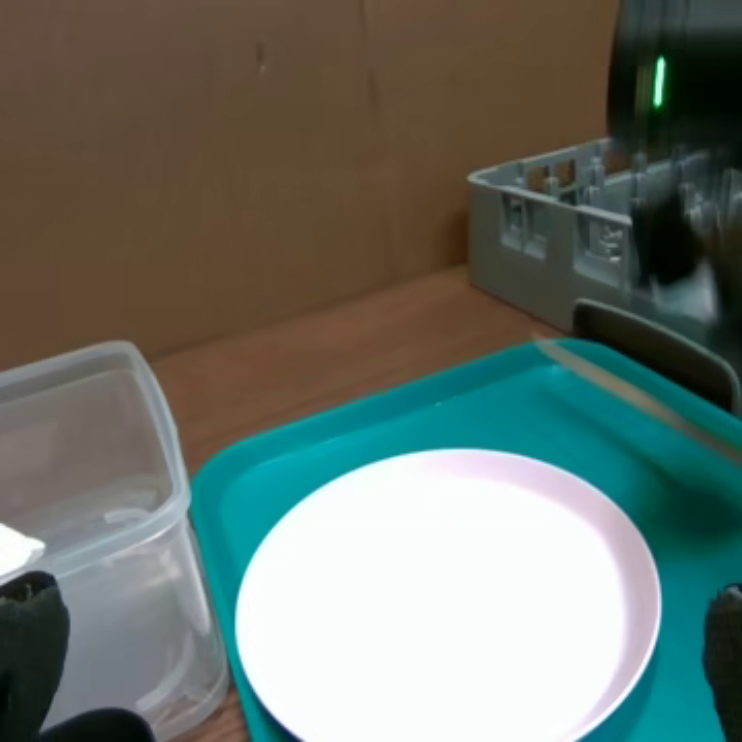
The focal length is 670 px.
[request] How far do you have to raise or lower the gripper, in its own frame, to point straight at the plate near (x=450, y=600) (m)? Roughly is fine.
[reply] 0.16 down
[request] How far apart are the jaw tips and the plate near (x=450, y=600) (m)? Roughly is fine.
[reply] 0.23
